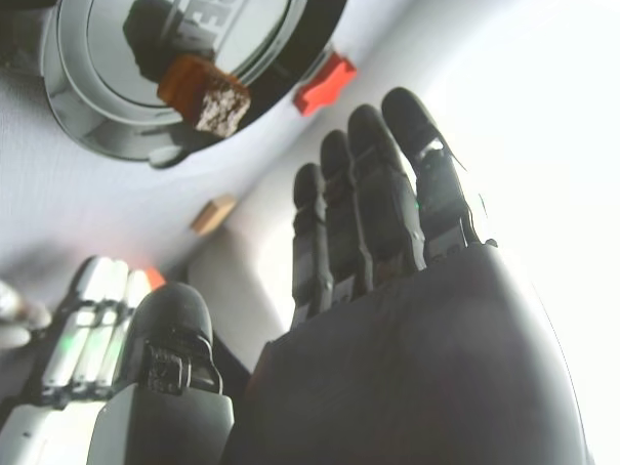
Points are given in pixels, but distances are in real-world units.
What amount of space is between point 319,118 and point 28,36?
0.305 m

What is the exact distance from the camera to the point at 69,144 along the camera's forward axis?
7.32 inches

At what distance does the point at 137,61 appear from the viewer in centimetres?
16.4

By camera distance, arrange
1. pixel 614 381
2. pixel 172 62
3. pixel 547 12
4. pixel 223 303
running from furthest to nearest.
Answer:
pixel 223 303 → pixel 614 381 → pixel 547 12 → pixel 172 62

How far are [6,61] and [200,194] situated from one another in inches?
9.79

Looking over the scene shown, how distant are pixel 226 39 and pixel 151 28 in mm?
46

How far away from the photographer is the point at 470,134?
33.8cm

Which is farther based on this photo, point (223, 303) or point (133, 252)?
point (223, 303)

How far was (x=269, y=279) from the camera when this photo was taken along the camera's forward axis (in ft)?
1.624

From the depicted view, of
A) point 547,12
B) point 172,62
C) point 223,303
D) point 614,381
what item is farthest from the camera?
point 223,303

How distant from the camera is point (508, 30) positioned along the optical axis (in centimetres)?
28.8

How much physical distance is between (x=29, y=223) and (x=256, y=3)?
7.47 inches

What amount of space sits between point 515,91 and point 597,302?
0.795 feet

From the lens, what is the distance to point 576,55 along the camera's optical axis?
0.917 ft

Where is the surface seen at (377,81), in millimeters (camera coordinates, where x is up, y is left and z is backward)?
(152, -68, -344)

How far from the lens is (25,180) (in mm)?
187

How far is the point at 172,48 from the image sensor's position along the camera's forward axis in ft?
0.560

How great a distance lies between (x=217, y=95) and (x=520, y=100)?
28.5 centimetres

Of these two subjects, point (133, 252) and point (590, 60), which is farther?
point (133, 252)

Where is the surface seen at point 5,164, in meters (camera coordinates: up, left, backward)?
(0.033, 0.147, -0.170)

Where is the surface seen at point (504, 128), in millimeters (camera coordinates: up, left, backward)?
(102, -191, -324)

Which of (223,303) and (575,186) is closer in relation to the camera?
(575,186)

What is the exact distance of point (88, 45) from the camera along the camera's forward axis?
0.464 feet
